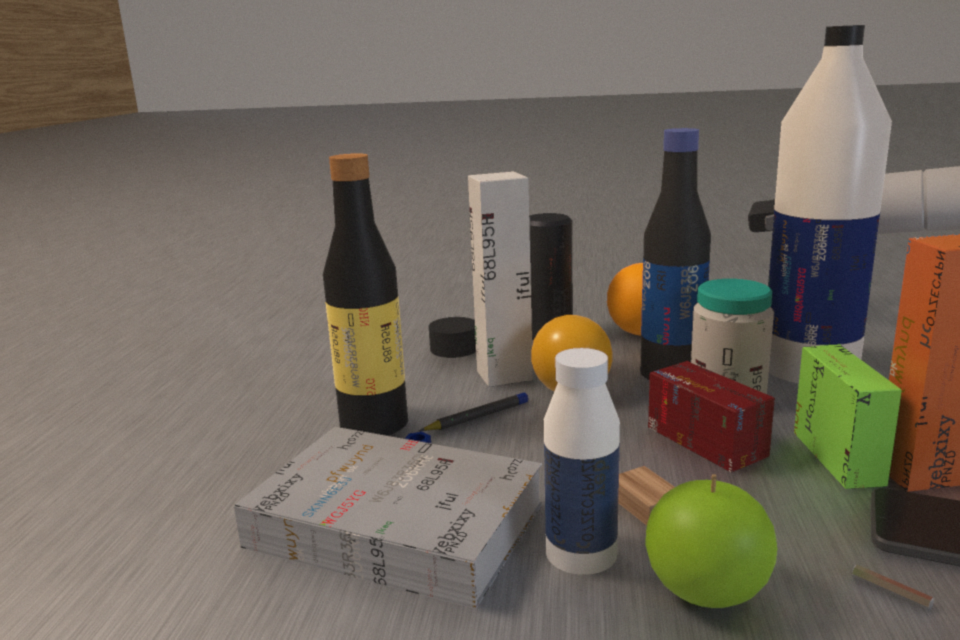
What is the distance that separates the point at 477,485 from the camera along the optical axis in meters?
0.516

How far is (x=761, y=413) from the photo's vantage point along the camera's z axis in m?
0.577

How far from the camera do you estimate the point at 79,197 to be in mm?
1934

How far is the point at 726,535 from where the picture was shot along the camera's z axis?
0.413 meters

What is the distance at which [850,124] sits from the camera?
2.096 ft

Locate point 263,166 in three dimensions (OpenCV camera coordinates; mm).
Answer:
(-653, -463, 2343)

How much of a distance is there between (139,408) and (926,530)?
0.650 m

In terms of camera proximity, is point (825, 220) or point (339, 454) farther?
point (825, 220)

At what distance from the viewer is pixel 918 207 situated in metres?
0.770

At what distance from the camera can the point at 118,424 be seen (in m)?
0.701

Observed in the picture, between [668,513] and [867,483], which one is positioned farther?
[867,483]

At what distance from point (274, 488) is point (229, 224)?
3.659 feet

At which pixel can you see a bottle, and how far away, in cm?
[581,466], 45.0 cm

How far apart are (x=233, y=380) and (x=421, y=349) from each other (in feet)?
0.647

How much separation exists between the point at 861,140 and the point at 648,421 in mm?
291

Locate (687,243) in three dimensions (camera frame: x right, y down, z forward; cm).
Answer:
(18.3, -6.7, 68.5)

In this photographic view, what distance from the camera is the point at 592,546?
1.536 ft

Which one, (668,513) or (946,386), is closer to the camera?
(668,513)
